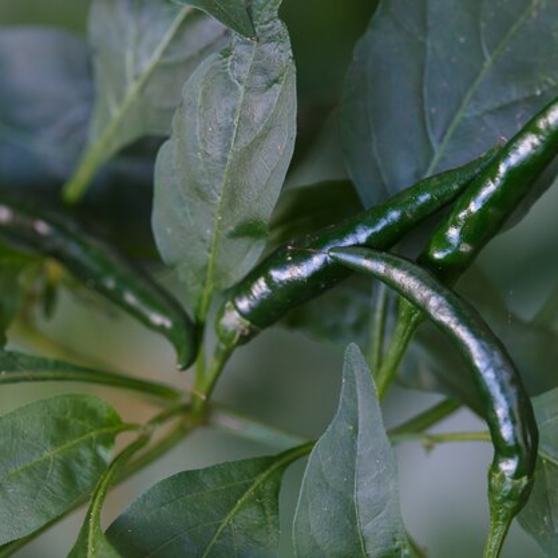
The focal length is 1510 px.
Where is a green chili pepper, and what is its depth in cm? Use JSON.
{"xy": [505, 190], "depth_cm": 26.2}
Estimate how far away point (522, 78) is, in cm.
29.4
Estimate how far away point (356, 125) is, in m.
0.298
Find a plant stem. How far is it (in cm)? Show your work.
Pixel: (439, 438)
Opposite edges: (390, 438), (490, 436)
Size in the image = √((490 - 390)² + (438 - 436)²) = 100 px
True size ≈ 2.1 cm
Distance = focal length × true size / size in the image = 1510 × 2.1 / 100 = 31.7 cm
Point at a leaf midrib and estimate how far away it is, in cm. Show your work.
Pixel: (222, 196)
Opposite edges: (201, 319), (252, 46)
Size in the image = √((252 - 201)² + (319 - 46)²) = 278 px
True size ≈ 5.4 cm
Distance = focal length × true size / size in the image = 1510 × 5.4 / 278 = 29.3 cm
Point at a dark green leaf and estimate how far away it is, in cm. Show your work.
Pixel: (312, 209)
Opposite edges: (270, 228), (353, 190)
Size in the image = √((353 - 270)² + (228 - 190)²) = 91 px
True size ≈ 1.9 cm
Distance = focal length × true size / size in the image = 1510 × 1.9 / 91 = 31.5 cm
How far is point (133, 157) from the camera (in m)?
0.368
